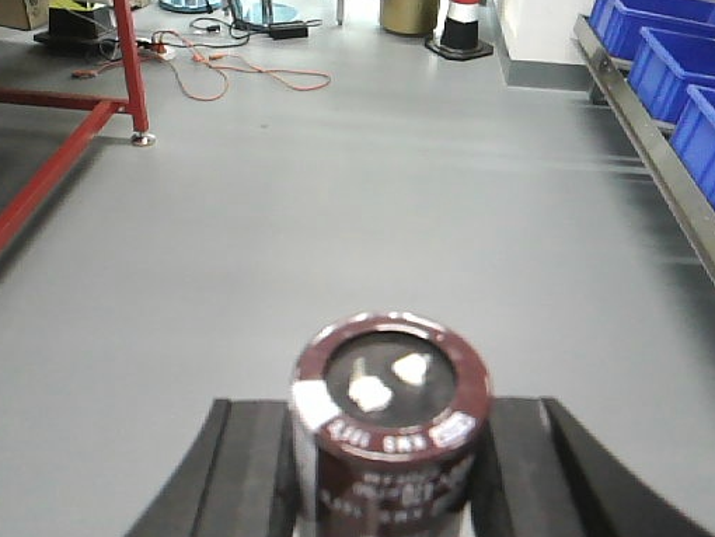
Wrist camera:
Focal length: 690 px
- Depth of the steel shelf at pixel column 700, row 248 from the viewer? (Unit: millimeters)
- Looks like 1504 millimeters.
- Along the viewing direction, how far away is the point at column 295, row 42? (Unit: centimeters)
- The camera is 292.0 centimeters from the point at column 295, row 42.
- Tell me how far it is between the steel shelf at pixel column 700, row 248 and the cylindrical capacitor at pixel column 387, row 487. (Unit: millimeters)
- They're about 1586 millimeters apart.
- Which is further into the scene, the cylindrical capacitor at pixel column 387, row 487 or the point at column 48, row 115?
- It's the point at column 48, row 115.
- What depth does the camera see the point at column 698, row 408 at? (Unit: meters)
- 1.520 meters, roughly.
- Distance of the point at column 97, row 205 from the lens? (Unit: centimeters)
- Looks like 201.1 centimeters.
